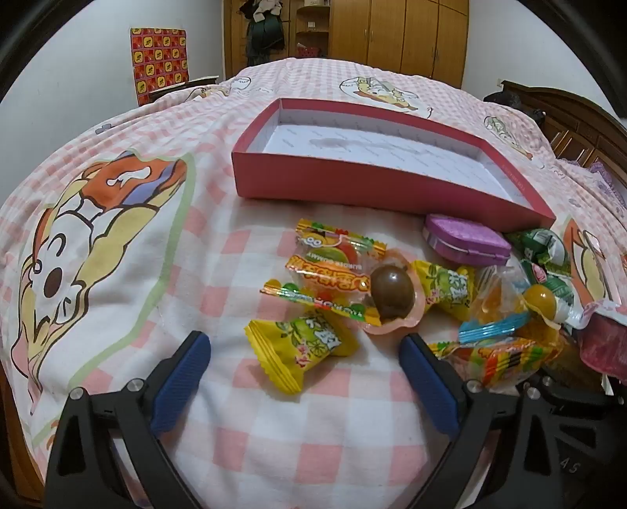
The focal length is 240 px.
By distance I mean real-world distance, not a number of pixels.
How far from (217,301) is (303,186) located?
8.1 cm

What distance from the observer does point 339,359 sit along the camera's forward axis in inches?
3.74

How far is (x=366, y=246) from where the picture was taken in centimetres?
12.1

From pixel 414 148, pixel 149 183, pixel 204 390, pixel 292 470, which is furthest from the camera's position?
pixel 414 148

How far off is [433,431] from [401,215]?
12.7 cm

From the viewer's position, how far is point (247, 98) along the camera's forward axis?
16.30 inches

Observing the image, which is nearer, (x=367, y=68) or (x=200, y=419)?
(x=200, y=419)

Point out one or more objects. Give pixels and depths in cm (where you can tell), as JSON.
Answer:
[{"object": "wooden wardrobe", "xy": [396, 31]}, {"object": "pink checked cartoon sheet", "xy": [117, 234], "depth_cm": 12.2}, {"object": "yellow candy", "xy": [301, 345], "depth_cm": 8.6}, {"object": "empty red box", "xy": [352, 183], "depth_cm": 12.9}, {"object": "chocolate egg", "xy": [392, 292], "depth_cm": 10.8}, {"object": "purple tin", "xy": [466, 237], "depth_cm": 10.9}]

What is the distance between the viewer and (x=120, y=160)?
0.178 meters

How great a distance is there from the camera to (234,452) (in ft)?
0.207

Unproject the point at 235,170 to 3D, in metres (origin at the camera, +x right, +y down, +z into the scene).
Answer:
(-0.042, -0.060, 0.136)

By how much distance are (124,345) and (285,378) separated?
0.076 m

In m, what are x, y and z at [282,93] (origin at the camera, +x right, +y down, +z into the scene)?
(-0.048, -0.391, 0.434)

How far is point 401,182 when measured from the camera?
12.5 cm

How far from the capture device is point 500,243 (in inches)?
4.23

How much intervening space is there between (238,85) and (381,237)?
0.741 m

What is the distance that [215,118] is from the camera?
307 millimetres

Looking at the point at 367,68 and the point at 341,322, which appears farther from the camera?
the point at 367,68
